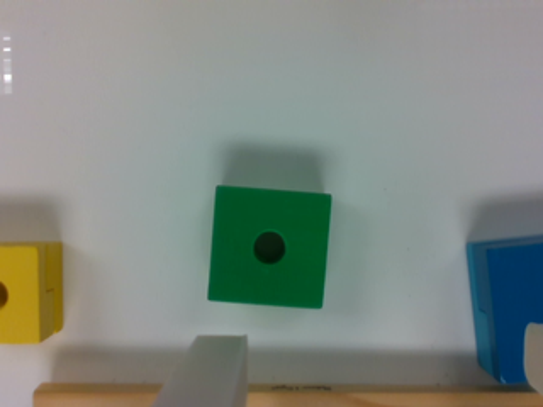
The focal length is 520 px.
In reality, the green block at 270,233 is 6 cm wide.
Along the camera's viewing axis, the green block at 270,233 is 28 cm out.
